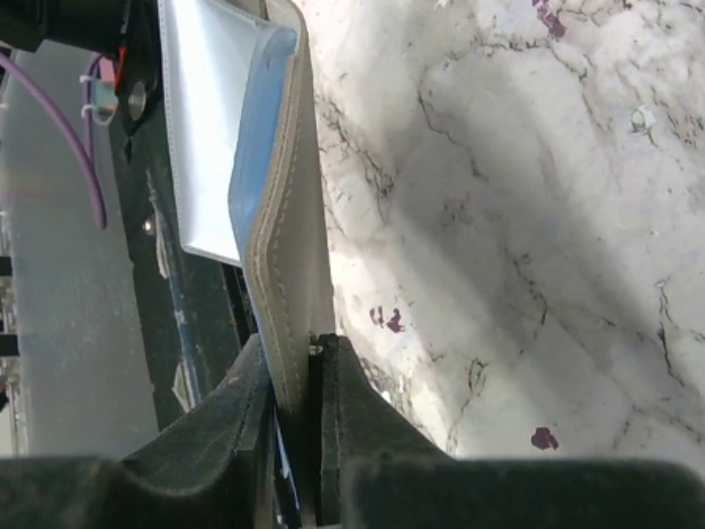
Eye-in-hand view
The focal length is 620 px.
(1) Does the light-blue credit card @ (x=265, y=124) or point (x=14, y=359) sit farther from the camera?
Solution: Point (x=14, y=359)
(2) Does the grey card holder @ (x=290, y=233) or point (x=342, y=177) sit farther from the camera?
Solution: Point (x=342, y=177)
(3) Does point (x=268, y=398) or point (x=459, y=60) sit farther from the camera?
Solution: Point (x=459, y=60)
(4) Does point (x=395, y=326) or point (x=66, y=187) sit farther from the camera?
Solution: Point (x=66, y=187)
